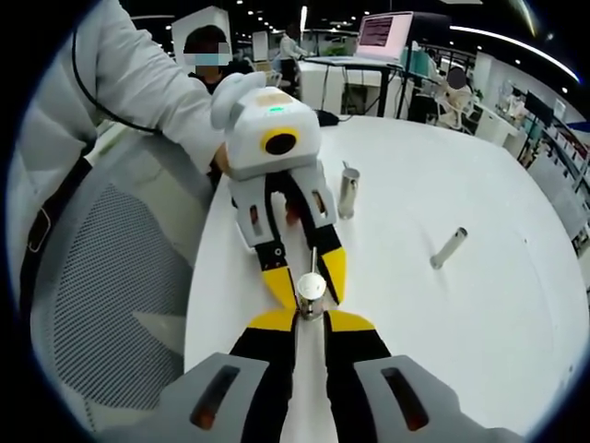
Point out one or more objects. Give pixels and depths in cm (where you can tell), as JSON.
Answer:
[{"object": "upright metal pin", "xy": [311, 289], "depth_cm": 12.2}, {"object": "mesh chair", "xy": [112, 278]}]

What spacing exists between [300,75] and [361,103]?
88.4cm

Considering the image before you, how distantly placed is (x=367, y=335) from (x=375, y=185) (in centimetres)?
25.3

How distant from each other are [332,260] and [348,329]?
74 millimetres

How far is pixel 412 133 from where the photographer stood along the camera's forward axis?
0.431 meters

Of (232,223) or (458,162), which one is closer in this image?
(232,223)

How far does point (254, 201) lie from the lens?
15.8 cm

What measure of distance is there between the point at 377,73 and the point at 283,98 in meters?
2.049

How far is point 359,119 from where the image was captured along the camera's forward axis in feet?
1.540

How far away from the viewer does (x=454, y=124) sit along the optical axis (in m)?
1.452

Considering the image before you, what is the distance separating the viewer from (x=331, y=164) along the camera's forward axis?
0.322 meters

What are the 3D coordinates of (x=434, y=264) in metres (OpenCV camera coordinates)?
(0.158, 0.047, 0.195)

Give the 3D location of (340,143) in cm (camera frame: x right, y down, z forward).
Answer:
(7.6, -16.9, 37.2)

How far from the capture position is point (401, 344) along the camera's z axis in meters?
0.144

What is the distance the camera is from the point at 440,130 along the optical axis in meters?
0.478

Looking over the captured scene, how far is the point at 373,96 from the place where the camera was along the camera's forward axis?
5.427ft

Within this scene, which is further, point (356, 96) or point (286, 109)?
point (356, 96)

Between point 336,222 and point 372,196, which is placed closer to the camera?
point 336,222
